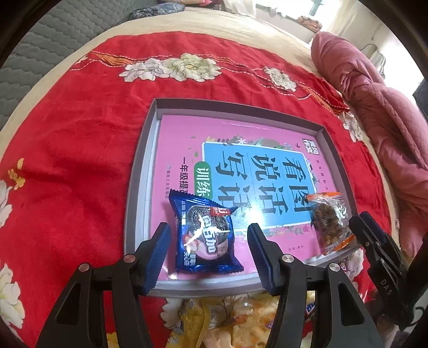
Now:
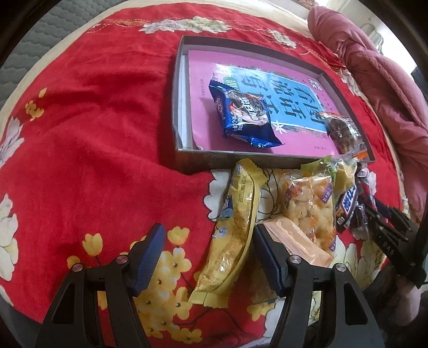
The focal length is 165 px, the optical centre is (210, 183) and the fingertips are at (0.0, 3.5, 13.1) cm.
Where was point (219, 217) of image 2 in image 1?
[174, 330]
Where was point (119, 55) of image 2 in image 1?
[86, 125]
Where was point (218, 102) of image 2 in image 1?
[176, 224]
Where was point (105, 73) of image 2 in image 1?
[69, 156]
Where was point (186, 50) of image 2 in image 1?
[160, 115]
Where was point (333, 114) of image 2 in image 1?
[324, 195]
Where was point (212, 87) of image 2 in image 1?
[171, 200]
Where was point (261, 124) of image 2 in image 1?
[217, 257]
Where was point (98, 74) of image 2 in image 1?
[64, 155]
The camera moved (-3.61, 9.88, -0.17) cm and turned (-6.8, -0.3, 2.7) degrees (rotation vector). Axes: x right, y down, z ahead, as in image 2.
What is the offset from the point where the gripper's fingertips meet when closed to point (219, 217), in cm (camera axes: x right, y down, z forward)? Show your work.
In image 1: (174, 330)
Lens distortion: too large to triangulate
Estimated depth ~ 12.4 cm
Right of the camera = (x - centre x) * depth / focal length = (219 - 210) * 12.4 / 165 = 0.7 cm
Down from the camera = (y - centre y) * depth / focal length = (217 - 183) * 12.4 / 165 = 2.6 cm
From the fingertips = (right, down, depth) - fingertips = (0.7, 2.6, 12.4) - (0.0, 3.5, 13.1) = (0.7, -0.9, -0.7) cm
Is that point where the fingertips would close? maybe
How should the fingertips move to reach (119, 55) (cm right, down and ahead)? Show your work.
In image 1: (86, 125)
Lens distortion: too large to triangulate
Estimated depth ~ 16.3 cm
Right of the camera ~ -13.8 cm
Down from the camera ~ -19.3 cm
From the fingertips = (right, down, depth) - fingertips = (-13.8, -19.3, 16.3) - (0.0, 3.5, 13.1) = (-13.8, -22.8, 3.2) cm
Is that point where the fingertips would close? no
